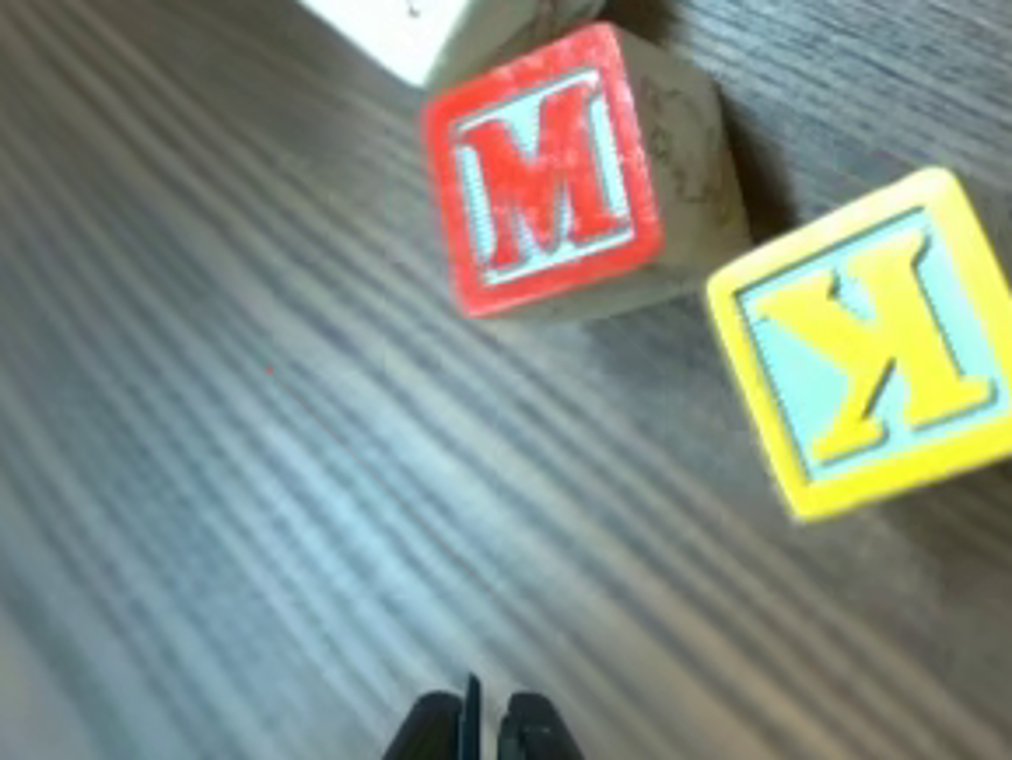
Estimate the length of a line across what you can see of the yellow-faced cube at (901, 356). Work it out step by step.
True size ≈ 2.9 cm
Edge pixels: (841, 207), (949, 473)
Size in pixels = √((949 − 841)² + (473 − 207)²) = 287 px
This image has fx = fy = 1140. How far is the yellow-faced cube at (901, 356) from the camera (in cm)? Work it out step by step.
Depth = focal length × true size ÷ size in pixels = 1140 × 2.9 ÷ 287 = 11.5 cm
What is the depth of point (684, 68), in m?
0.151
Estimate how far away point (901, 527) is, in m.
0.144
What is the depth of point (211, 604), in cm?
21.5
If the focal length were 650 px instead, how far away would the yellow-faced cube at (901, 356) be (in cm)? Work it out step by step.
Depth = focal length × true size ÷ size in pixels = 650 × 2.9 ÷ 287 = 6.6 cm
